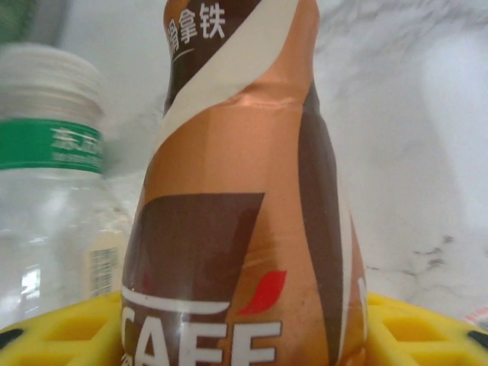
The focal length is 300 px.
Q1. Someone named the side of the plastic bottle at <65, 229> that the brown Nescafe bottle at <245, 274> is on and got it right. Which side did they name, left or right?
A1. Right.

Q2. If pixel size alone were used to judge real size, would that method underestimate or overestimate the brown Nescafe bottle at <245, 274> relative to the plastic bottle at <65, 229>?
A2. Overestimate.

Q3. If some code reports x(the plastic bottle at <65, 229>) < x(the brown Nescafe bottle at <245, 274>) for this photo, which way across the image, right or left, does its x-axis run?
A3. Right.

